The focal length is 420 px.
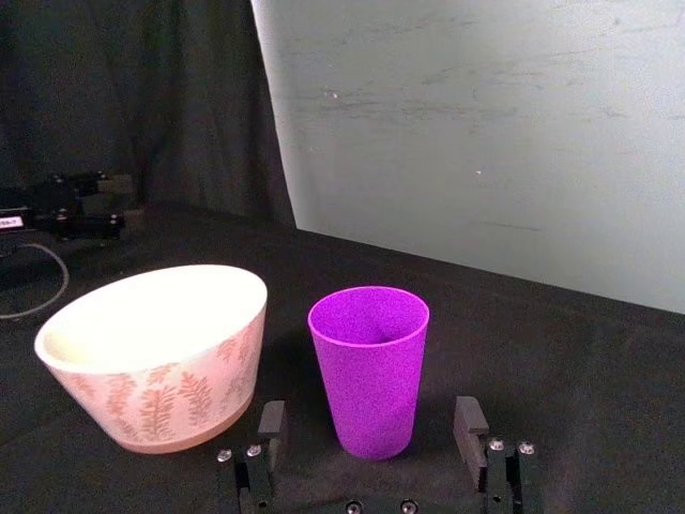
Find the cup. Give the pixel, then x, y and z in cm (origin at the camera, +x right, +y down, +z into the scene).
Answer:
(370, 371), at (1.4, 5.5, 20.5)

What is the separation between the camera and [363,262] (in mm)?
500

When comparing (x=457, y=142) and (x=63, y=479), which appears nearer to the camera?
(x=63, y=479)

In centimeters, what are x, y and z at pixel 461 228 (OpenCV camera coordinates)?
(22.3, -5.4, 78.6)

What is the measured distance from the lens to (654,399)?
265mm

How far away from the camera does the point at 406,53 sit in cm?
73.9

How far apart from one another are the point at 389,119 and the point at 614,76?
370 millimetres

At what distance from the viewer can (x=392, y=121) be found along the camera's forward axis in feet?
2.640

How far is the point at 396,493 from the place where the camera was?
0.223 meters

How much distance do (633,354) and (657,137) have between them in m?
0.398

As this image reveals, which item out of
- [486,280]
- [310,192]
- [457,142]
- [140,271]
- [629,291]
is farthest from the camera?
[310,192]

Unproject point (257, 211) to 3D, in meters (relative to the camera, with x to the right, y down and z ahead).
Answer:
(-0.196, -0.107, 0.979)

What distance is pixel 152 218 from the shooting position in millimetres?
765

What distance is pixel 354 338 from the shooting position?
26.2 centimetres

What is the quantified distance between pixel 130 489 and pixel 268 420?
15.2 cm

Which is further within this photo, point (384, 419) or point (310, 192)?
point (310, 192)

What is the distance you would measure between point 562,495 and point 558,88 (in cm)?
57.6

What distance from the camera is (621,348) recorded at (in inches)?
12.25
